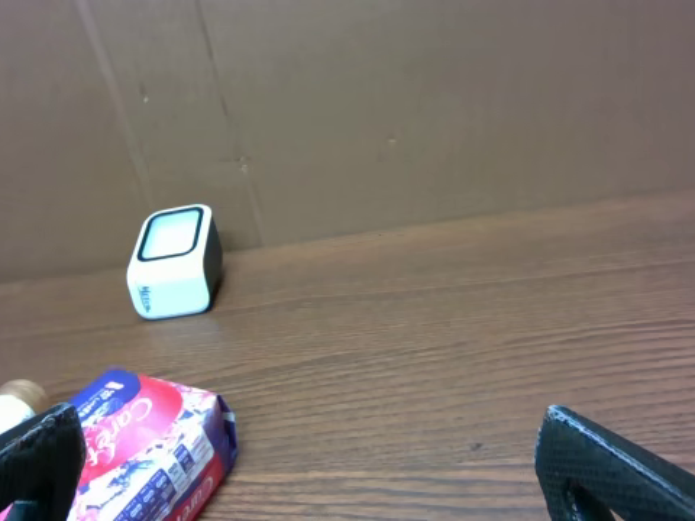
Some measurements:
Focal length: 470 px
> Depth estimate for the spot at 316,400, please.
1) 14 inches
2) 29 inches
3) 57 inches
1)
> hey which is further back, the spot at 688,297 or the spot at 514,256
1) the spot at 688,297
2) the spot at 514,256
2)
> Say how far the spot at 688,297 is from the spot at 514,256.
1) 6 inches
2) 4 inches
1)
> Check whether the distance from the camera to the spot at 527,55 is below 9.3 inches.
1) No
2) Yes
1)
> Please compare the spot at 338,268 and the spot at 298,238 and say which is nearer to the camera.
1) the spot at 338,268
2) the spot at 298,238
1)
